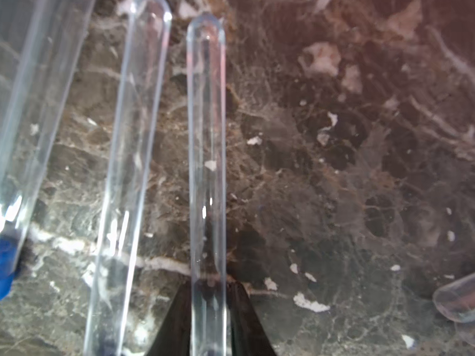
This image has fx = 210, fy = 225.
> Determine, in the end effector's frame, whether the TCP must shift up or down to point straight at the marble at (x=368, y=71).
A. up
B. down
A.
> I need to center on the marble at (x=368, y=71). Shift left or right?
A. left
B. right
B.
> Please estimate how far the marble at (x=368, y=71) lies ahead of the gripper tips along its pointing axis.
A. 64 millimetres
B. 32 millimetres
B.
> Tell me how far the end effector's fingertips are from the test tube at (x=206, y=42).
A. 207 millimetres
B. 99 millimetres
B.
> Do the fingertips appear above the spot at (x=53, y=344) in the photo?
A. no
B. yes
B.
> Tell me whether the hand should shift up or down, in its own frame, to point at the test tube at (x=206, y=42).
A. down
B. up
B.
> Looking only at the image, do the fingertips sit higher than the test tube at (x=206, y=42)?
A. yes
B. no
B.
